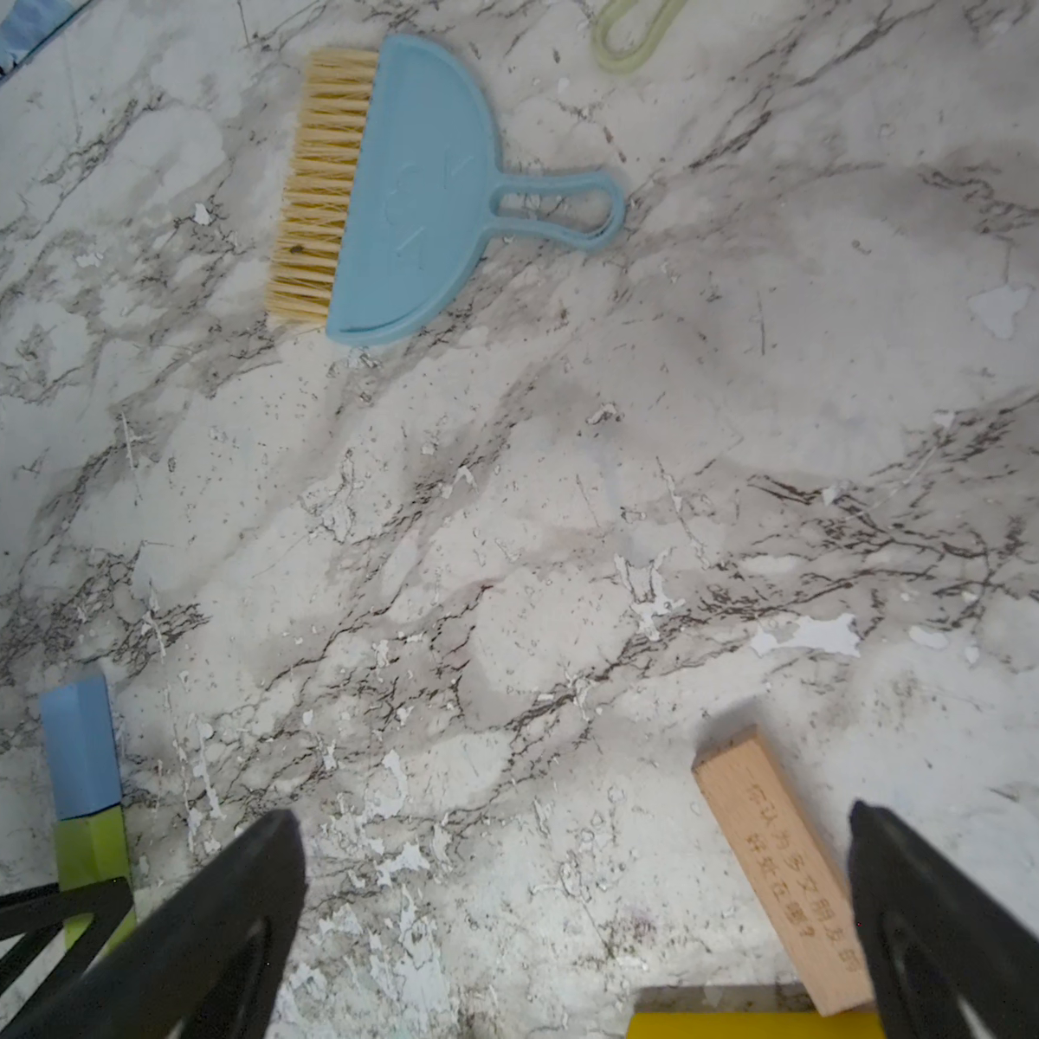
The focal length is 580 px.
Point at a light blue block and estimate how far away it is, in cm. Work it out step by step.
Pixel: (79, 738)
Edges: (45, 752), (114, 741)
Size in pixels = sqrt((114 - 45)**2 + (752 - 741)**2) = 70 px
True size ~ 3.3 cm
Distance = focal length * true size / size in pixels = 580 * 3.3 / 70 = 27.3 cm
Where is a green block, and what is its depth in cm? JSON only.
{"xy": [90, 842], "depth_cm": 28.0}
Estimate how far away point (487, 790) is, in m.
0.229
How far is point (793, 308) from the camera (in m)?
0.198
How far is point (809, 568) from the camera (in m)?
0.194
